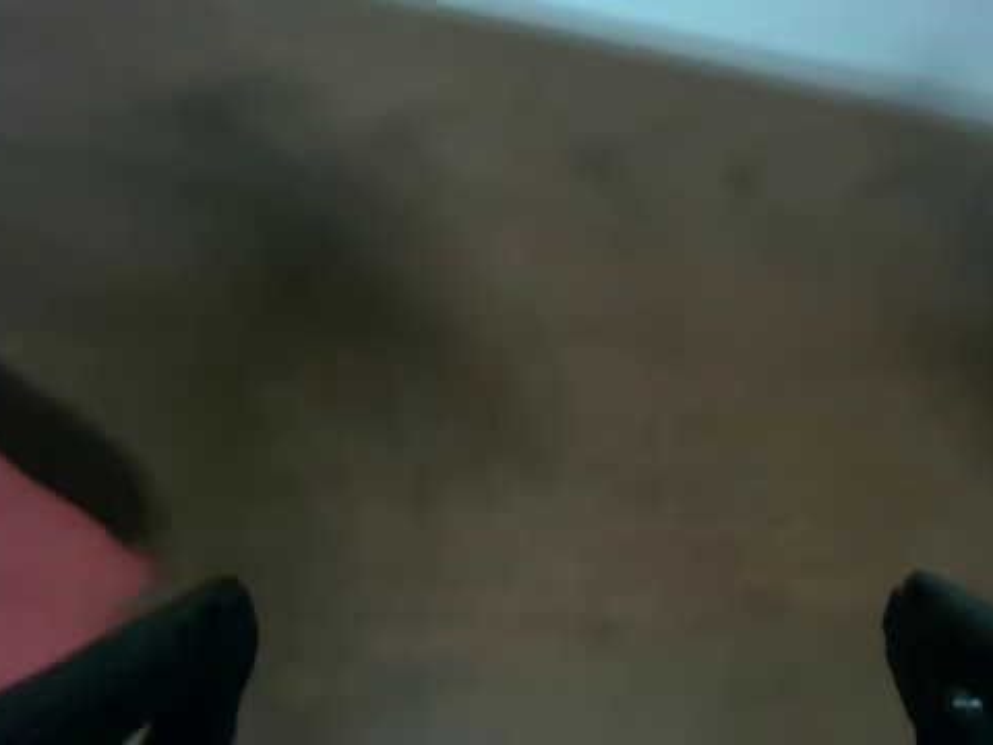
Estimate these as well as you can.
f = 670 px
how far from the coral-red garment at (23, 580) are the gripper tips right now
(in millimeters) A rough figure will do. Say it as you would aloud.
One hundred eighty-five millimetres.
